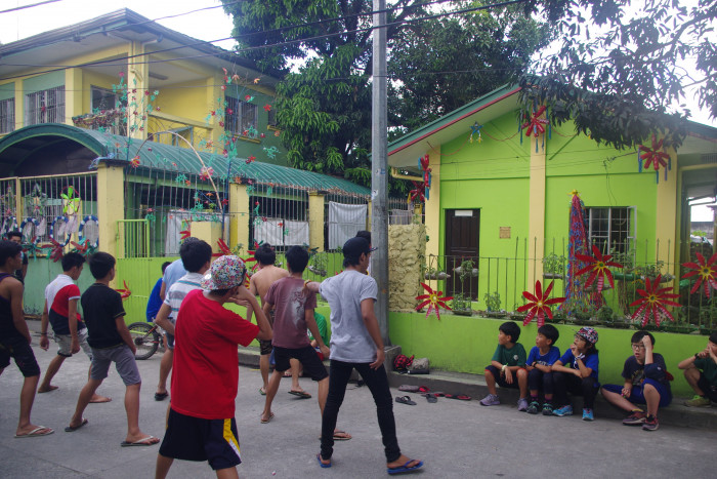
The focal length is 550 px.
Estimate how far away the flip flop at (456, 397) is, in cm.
619.9
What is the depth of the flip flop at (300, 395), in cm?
618.4
